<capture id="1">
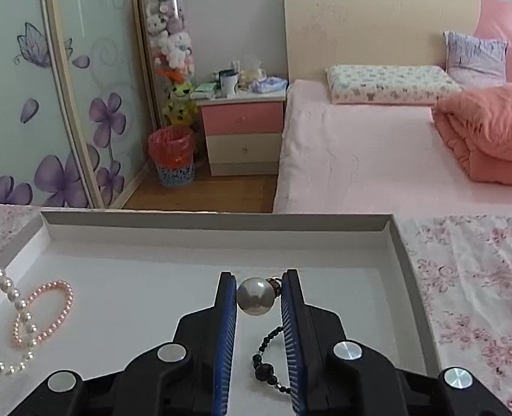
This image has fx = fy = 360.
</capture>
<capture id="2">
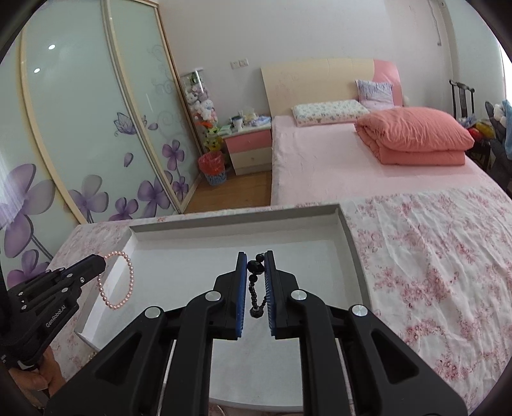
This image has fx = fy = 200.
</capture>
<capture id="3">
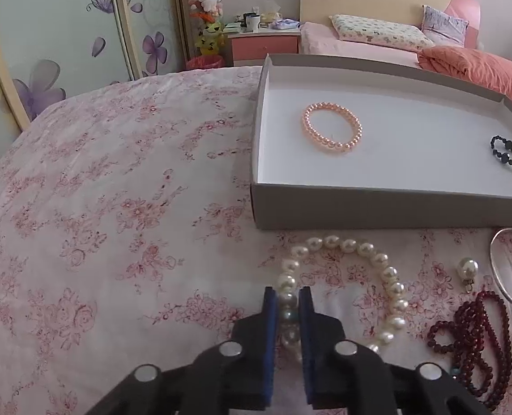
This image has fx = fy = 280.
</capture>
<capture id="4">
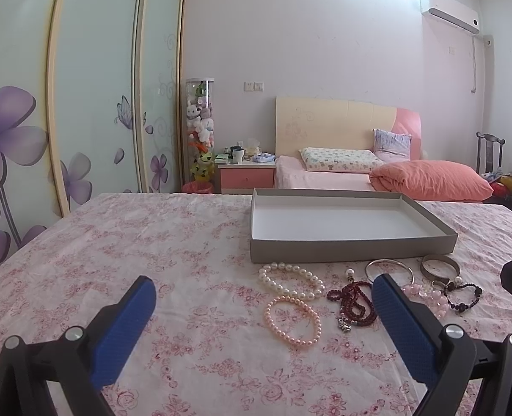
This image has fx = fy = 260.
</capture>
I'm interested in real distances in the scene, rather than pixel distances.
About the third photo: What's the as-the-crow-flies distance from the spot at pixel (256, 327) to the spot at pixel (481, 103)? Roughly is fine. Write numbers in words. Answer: Thirty-eight centimetres
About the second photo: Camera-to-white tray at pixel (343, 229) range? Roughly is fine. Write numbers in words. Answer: Twenty-one centimetres
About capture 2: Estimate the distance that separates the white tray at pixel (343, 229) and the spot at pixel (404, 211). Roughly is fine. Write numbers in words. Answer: Twelve centimetres
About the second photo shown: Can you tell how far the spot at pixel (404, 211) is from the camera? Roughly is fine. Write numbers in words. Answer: Twenty-three centimetres
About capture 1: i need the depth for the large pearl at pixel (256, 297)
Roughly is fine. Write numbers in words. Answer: Twelve centimetres
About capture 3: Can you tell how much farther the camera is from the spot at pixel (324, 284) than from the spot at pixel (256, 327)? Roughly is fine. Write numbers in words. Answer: Five centimetres
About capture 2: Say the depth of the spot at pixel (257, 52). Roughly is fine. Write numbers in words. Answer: One hundred fifty-three centimetres
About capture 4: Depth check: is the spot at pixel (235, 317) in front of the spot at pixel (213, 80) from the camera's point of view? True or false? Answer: True
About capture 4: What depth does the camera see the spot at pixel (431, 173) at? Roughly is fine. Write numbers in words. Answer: One hundred twenty-one centimetres
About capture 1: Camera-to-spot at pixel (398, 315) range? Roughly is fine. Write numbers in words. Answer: Twenty-two centimetres
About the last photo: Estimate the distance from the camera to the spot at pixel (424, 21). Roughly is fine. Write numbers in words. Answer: One hundred eighty-three centimetres
